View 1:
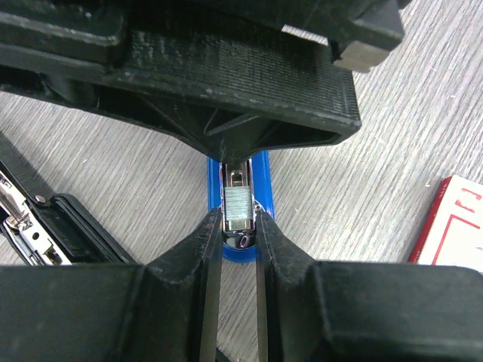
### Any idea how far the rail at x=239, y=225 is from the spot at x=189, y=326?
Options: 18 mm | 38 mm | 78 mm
78 mm

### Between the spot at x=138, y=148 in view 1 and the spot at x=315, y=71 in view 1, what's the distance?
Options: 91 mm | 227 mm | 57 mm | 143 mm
143 mm

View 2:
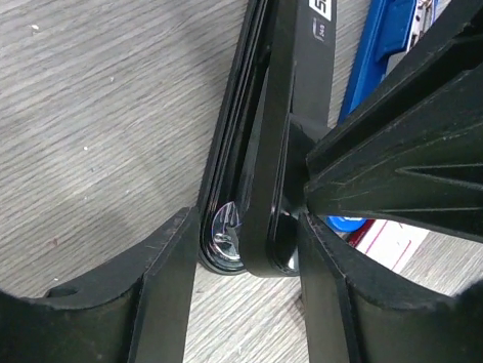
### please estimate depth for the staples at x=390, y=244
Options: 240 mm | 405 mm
240 mm

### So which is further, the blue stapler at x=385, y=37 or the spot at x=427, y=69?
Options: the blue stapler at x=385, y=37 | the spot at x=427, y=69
the blue stapler at x=385, y=37

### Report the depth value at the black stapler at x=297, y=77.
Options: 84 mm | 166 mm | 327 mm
166 mm

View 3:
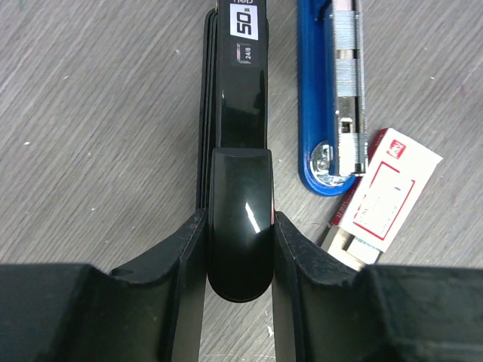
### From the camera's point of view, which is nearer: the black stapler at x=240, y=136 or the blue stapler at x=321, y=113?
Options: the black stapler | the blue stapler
the black stapler

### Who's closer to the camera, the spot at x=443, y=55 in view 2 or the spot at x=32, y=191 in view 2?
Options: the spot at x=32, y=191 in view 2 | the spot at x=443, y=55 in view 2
the spot at x=443, y=55 in view 2

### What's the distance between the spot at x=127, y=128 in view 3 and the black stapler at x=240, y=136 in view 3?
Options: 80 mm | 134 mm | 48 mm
80 mm

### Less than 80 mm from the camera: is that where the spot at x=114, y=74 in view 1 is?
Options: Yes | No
Yes

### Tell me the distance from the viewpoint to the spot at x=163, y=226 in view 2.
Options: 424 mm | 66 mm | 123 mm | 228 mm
123 mm

